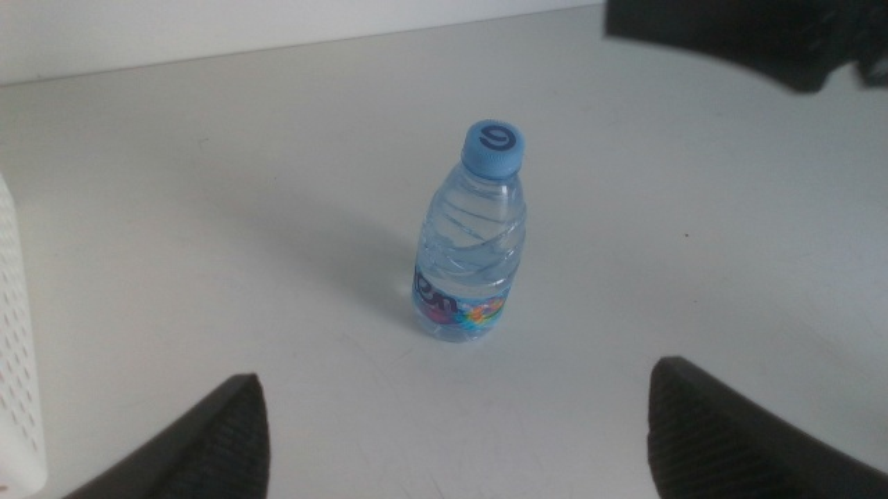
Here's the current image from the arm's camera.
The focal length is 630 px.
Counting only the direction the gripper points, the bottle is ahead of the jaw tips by 221 mm.
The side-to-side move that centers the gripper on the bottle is 13 mm right.
